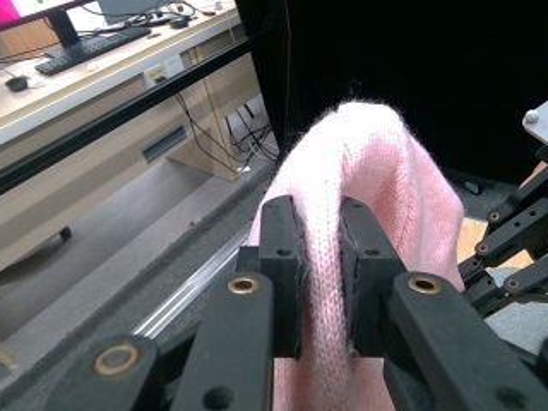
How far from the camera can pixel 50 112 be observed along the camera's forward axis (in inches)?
44.01

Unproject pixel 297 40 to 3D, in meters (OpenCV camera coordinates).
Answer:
(0.085, -0.607, 1.361)

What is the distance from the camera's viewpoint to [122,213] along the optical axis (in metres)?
1.820

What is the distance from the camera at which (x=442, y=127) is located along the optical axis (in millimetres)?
1392

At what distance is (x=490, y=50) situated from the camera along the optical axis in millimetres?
1110

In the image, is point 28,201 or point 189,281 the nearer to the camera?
point 28,201

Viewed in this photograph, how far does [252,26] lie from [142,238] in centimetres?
98.9

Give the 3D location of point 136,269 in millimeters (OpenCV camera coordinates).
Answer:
(-560, 261, 1508)

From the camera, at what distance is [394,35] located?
1.258 metres

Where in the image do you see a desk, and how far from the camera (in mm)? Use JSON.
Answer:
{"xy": [40, 95], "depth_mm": 1124}

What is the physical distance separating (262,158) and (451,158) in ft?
2.976

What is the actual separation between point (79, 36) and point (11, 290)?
1.090 metres

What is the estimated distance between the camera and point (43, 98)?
3.652 feet

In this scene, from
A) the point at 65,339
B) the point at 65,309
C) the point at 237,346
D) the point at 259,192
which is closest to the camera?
the point at 237,346

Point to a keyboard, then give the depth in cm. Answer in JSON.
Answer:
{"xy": [88, 47], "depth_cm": 138.1}

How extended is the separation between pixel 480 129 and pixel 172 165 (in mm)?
1508

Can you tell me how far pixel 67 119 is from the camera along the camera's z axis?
1174 millimetres

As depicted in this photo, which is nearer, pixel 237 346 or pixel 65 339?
pixel 237 346

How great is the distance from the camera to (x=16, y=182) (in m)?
0.832
